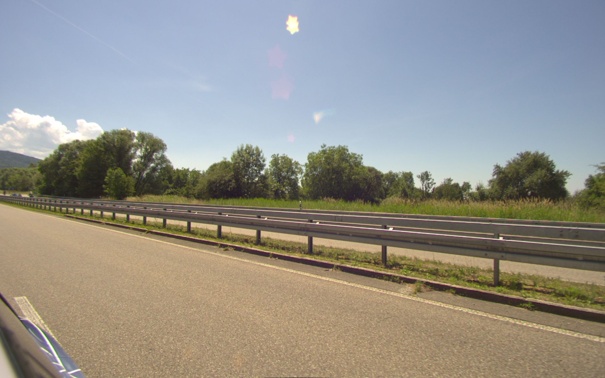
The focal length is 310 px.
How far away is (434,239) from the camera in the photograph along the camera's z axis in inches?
214

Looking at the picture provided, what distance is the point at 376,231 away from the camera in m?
6.16

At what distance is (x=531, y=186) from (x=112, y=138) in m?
86.5

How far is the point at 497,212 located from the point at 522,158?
53143 mm

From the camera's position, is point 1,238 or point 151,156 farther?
point 151,156

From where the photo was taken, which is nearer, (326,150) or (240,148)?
(240,148)

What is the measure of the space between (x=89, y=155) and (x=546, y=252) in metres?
84.7

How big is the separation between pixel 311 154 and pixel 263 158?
20000 millimetres

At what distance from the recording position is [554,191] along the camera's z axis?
51.8 metres

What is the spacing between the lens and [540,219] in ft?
58.1

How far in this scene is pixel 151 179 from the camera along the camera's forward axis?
76.3 m

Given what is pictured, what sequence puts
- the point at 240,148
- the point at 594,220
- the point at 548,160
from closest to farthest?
1. the point at 594,220
2. the point at 240,148
3. the point at 548,160

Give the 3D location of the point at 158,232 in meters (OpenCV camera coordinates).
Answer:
(-5.01, 1.55, 11.27)

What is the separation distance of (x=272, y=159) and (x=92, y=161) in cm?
3980

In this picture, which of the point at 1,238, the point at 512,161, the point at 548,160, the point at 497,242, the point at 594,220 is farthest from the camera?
the point at 512,161

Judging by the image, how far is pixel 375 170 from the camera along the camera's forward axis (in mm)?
57121

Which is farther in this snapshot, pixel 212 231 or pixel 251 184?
pixel 251 184

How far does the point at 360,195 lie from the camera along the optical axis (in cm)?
5515

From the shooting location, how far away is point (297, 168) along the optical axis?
243 ft

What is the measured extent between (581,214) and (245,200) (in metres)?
32.7

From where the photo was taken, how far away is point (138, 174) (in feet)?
246

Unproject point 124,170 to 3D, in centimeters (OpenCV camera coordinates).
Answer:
(-4027, -395, 7292)

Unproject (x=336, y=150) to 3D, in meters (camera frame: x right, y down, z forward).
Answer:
(7.33, -6.99, 60.00)
